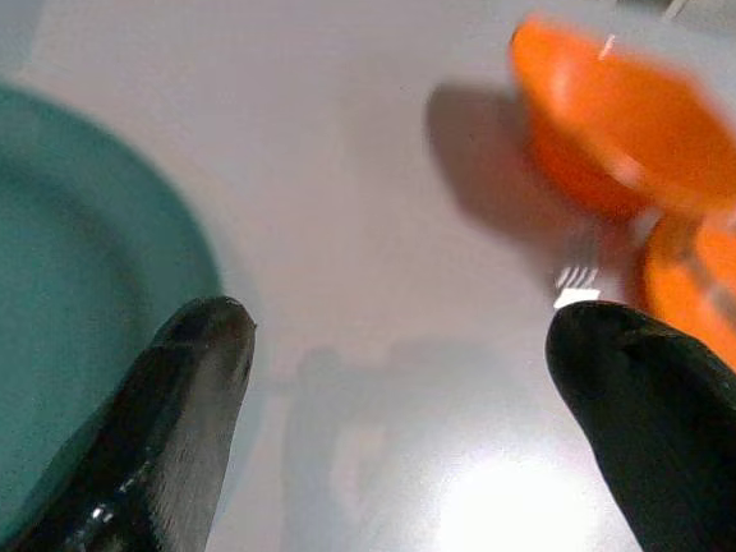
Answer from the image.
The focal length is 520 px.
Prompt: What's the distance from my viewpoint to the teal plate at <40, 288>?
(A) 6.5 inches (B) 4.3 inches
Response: (A)

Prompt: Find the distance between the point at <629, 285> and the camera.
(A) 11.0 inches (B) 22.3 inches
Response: (A)

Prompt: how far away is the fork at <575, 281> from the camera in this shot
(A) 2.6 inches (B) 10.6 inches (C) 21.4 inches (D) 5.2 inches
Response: (B)

